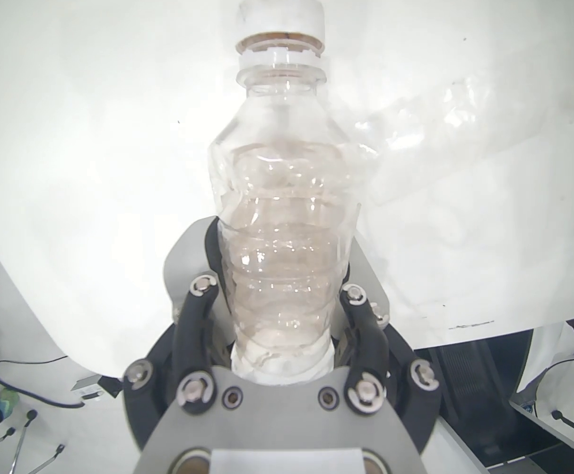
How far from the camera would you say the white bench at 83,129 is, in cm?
~12.0cm
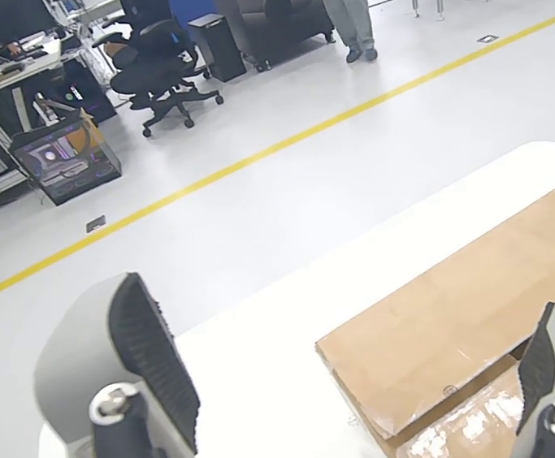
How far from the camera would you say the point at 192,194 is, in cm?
~236.1cm
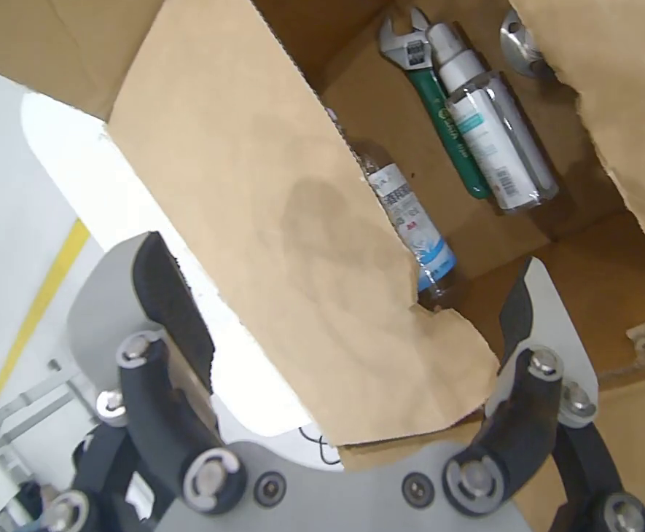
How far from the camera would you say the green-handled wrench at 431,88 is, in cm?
~23.2cm
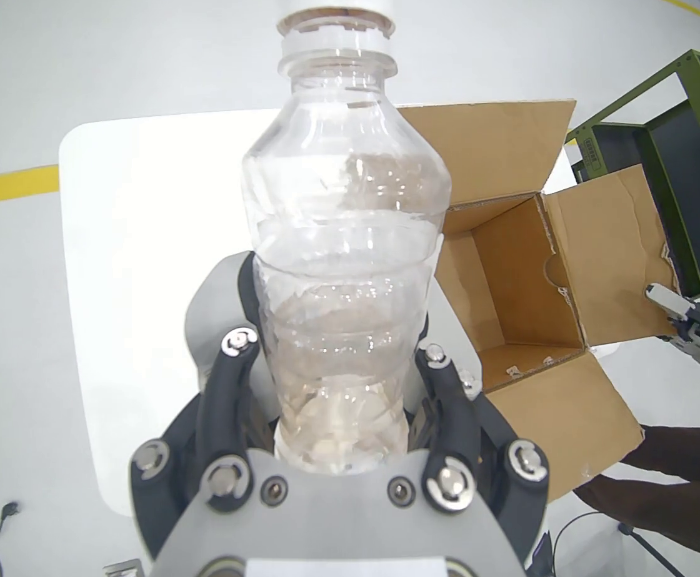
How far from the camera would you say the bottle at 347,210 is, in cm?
~7.7cm
